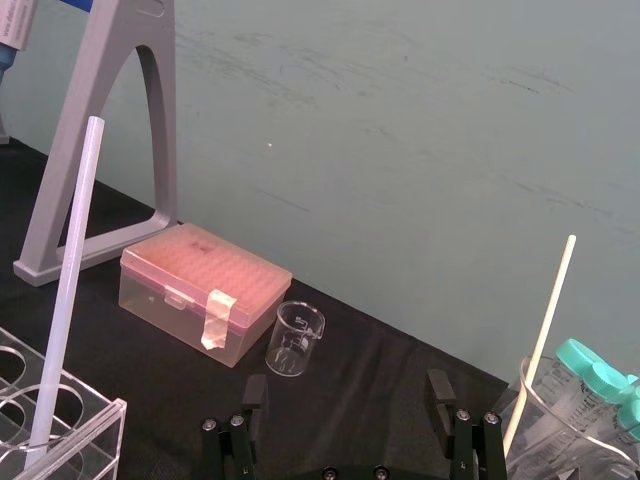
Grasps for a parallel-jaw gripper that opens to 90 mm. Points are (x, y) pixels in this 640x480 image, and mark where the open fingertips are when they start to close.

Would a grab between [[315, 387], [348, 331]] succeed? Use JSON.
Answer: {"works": false, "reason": "slips"}

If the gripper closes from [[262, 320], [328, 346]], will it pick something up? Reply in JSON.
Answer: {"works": false, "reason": "blocked"}

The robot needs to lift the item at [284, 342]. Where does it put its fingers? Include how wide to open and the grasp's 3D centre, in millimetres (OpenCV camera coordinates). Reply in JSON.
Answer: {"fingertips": [[277, 372], [327, 341]], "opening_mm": 64, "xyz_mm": [-16, 88, 318]}

